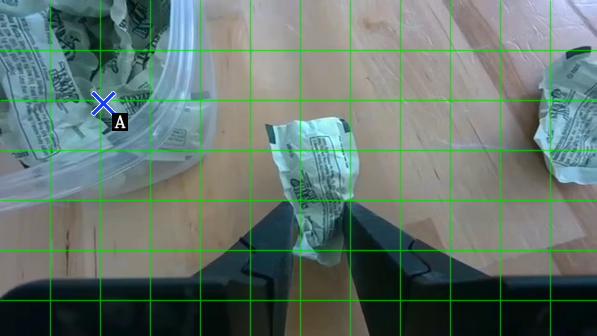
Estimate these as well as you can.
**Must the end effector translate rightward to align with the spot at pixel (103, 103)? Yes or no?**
no

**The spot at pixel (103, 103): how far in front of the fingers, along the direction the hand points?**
0.9 cm

